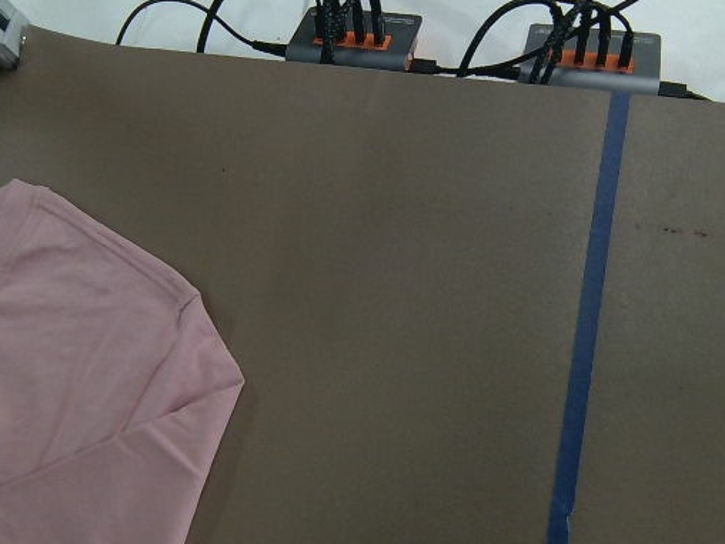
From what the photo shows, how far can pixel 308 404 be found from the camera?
1.098 feet

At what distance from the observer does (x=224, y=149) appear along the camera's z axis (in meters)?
0.394

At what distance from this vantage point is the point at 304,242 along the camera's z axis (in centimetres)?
36.5

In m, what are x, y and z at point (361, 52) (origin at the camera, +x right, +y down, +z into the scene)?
(0.000, -0.162, 0.484)

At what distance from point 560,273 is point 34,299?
292 mm

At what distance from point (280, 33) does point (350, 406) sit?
1.130ft

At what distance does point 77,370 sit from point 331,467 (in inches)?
5.94

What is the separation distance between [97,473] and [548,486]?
8.81 inches

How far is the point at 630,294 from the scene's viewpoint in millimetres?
324

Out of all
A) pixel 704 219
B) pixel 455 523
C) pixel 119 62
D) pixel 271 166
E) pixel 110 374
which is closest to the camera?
pixel 455 523

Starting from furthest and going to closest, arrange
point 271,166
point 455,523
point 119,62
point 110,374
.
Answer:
point 119,62, point 271,166, point 110,374, point 455,523

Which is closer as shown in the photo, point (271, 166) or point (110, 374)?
point (110, 374)

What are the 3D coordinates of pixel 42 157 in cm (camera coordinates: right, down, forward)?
(-19.8, -7.1, 41.5)

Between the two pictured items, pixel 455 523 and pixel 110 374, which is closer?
pixel 455 523

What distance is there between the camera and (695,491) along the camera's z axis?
0.290m

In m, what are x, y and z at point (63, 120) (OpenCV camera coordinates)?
(-0.188, -0.095, 0.421)

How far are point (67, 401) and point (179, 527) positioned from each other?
0.094 meters

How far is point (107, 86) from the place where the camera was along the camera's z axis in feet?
1.391

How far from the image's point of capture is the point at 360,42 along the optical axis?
48.6 cm

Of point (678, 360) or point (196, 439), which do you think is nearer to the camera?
point (678, 360)

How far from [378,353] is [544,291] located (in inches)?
3.53

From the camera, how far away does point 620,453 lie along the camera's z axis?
30.1 centimetres

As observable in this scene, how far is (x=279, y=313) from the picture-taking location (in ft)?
1.162
